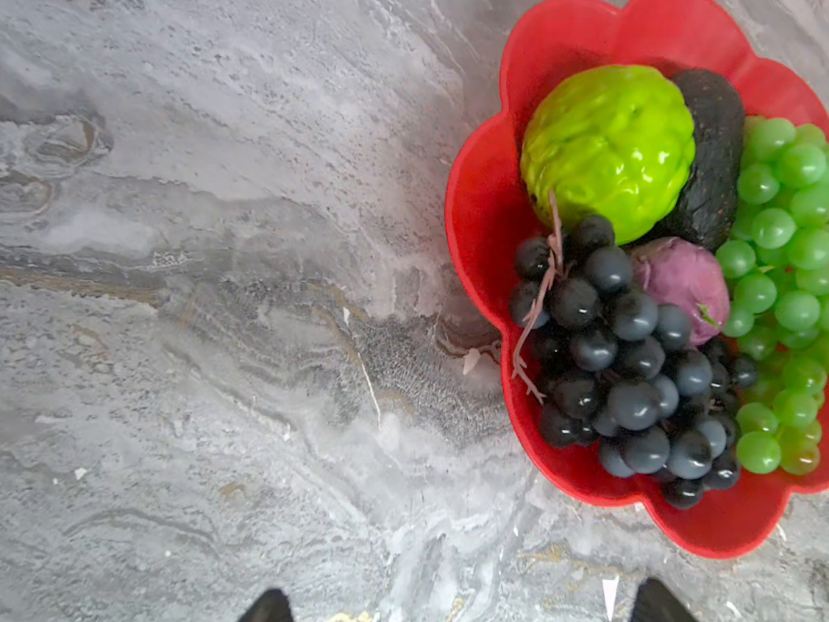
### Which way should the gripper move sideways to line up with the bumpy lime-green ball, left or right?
right

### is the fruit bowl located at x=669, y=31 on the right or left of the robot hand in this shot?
right

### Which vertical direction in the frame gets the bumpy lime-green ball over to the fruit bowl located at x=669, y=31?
up

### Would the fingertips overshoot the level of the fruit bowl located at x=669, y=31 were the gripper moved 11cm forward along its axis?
no

